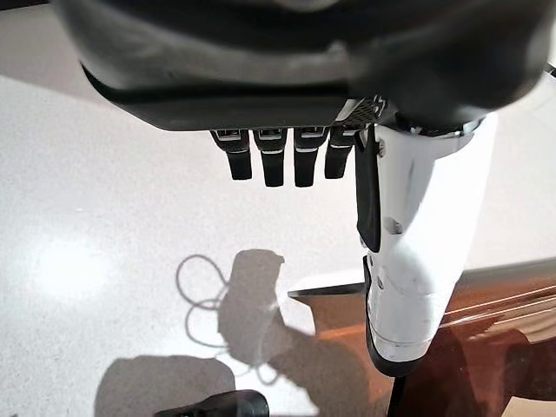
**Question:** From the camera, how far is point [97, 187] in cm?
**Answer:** Looks like 55.3 centimeters.

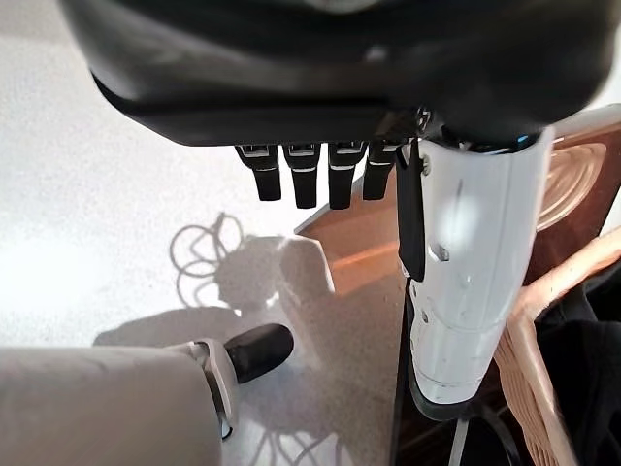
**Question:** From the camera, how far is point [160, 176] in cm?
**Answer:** Looks like 51.8 centimeters.

